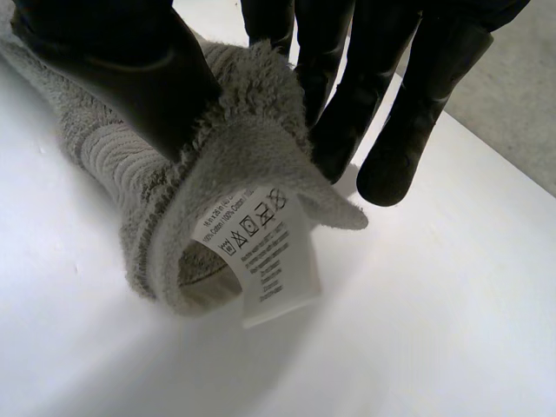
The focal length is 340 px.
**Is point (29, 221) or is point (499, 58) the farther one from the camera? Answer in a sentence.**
Point (499, 58) is further.

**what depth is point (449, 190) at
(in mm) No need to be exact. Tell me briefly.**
About 464 mm from the camera.

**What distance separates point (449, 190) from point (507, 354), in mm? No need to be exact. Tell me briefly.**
208 mm or so.

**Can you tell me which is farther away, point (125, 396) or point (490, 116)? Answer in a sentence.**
Point (490, 116) is the more distant one.

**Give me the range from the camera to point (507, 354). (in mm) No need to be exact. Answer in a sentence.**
I'd say 350 mm.

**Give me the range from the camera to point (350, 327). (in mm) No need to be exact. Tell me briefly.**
Somewhere near 306 mm.

